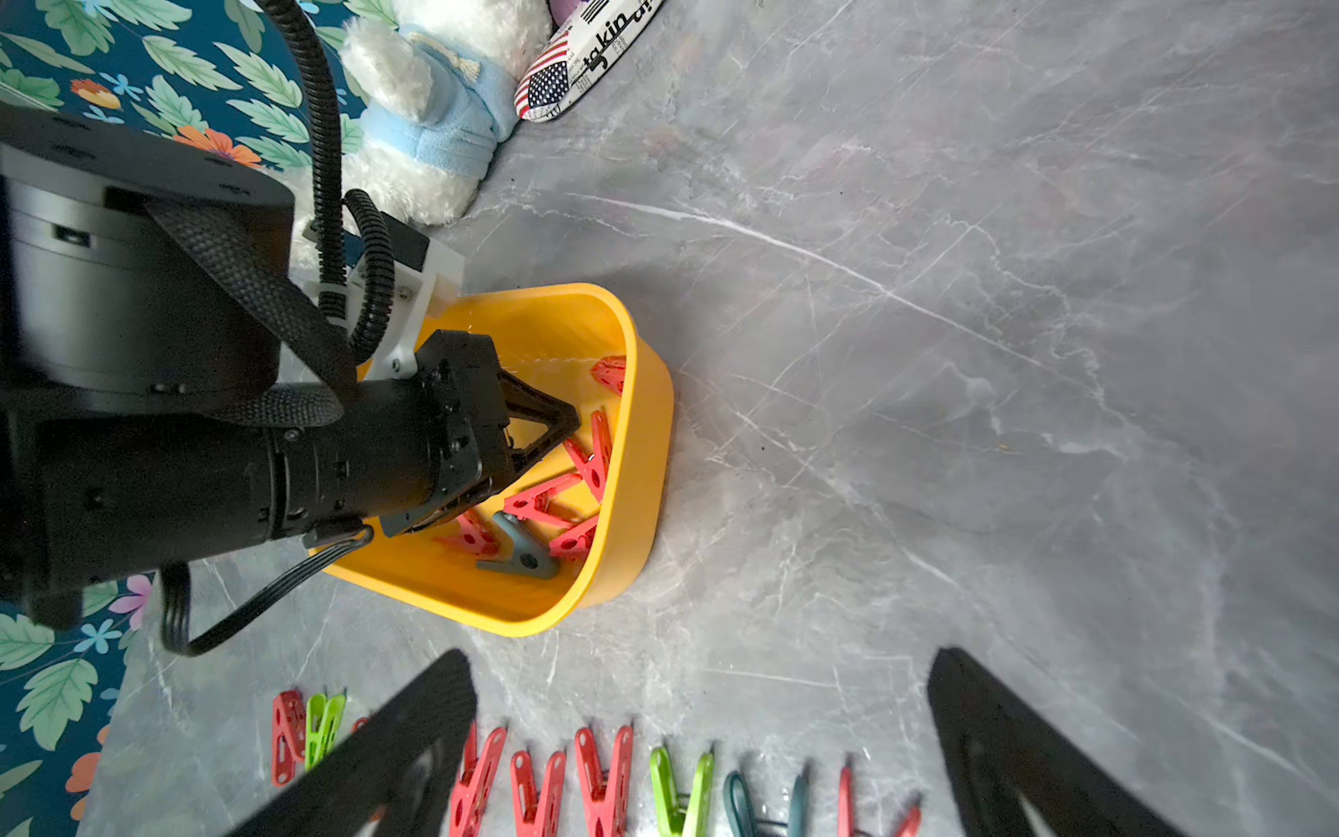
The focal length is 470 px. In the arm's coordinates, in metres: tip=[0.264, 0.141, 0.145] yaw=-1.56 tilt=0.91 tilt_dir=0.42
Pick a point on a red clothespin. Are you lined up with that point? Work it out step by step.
Red clothespin: pixel (607, 800)
Going straight down, the gripper lands at: (833, 630)
Error right in the image ≈ -0.110 m
Error up in the image ≈ -0.073 m
Image right, in the arm's axes = (cos(yaw), sin(yaw)) = (cos(-1.56), sin(-1.56)) = (0.011, -1.000)
Image up, in the arm's axes = (-sin(yaw), cos(yaw)) = (1.000, 0.011)
Move = error right · image right + error up · image up = -0.110 · (0.011, -1.000) + (-0.073) · (1.000, 0.011) = (-0.074, 0.109) m
New position = tip + move = (0.264, 0.141) + (-0.074, 0.109) = (0.190, 0.250) m
Distance to move = √((-0.074)² + 0.109²) = 0.132 m
Lined up (within 0.02 m)? 0.132 ≥ 0.02, so no
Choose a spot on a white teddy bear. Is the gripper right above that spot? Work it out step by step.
White teddy bear: pixel (439, 71)
Going straight down, the gripper lands at: (833, 630)
Error right in the image ≈ -0.227 m
Error up in the image ≈ 0.347 m
Image right, in the arm's axes = (cos(yaw), sin(yaw)) = (cos(-1.56), sin(-1.56)) = (0.011, -1.000)
Image up, in the arm's axes = (-sin(yaw), cos(yaw)) = (1.000, 0.011)
Move = error right · image right + error up · image up = -0.227 · (0.011, -1.000) + 0.347 · (1.000, 0.011) = (0.345, 0.231) m
New position = tip + move = (0.264, 0.141) + (0.345, 0.231) = (0.609, 0.372) m
Distance to move = √(0.345² + 0.231²) = 0.415 m
Lined up (within 0.02 m)? 0.415 ≥ 0.02, so no
